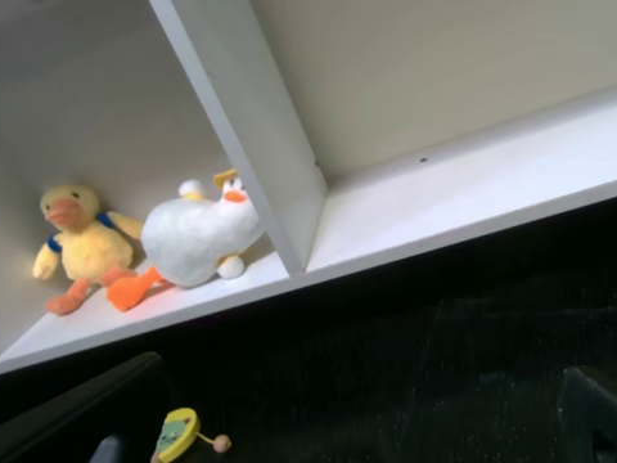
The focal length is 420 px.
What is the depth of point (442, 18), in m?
0.41
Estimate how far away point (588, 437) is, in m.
0.09
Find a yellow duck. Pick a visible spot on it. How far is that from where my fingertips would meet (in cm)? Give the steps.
Where the fingertips would meet: pixel (370, 365), depth ≈ 9.9 cm
Yellow duck: pixel (93, 248), depth ≈ 42.5 cm
Ahead = object depth − fingertip depth = 42.5 − 9.9 = 32.6 cm
Right of the fingertips ≈ -28.1 cm
Down from the fingertips ≈ -1.7 cm
Total distance = √(ahead² + right² + down²) = √(32.6² + (-28.1)² + (-1.7)²) = 43.1 cm
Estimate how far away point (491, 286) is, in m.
0.37
